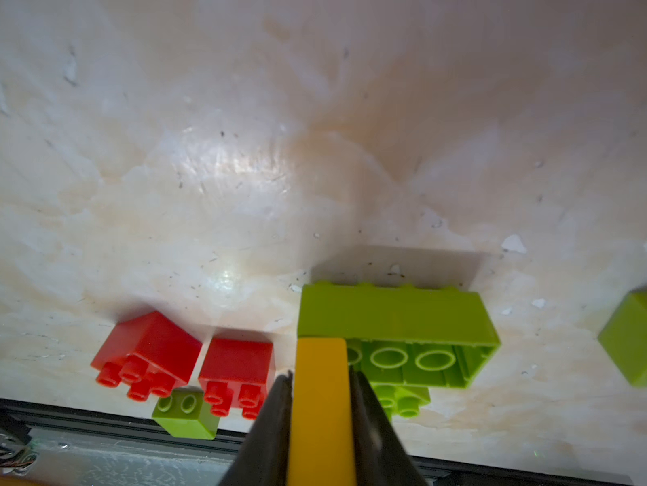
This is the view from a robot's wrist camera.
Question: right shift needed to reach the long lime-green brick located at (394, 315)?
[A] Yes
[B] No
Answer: [A] Yes

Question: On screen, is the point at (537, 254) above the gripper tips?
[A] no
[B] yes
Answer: [B] yes

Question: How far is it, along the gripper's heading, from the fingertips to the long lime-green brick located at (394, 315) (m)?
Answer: 0.008 m

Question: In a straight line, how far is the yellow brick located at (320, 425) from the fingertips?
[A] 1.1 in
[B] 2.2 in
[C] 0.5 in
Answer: [A] 1.1 in

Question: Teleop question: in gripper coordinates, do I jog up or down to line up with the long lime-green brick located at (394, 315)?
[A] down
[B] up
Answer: [B] up

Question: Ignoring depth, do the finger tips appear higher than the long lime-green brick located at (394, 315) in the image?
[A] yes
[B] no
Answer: [B] no

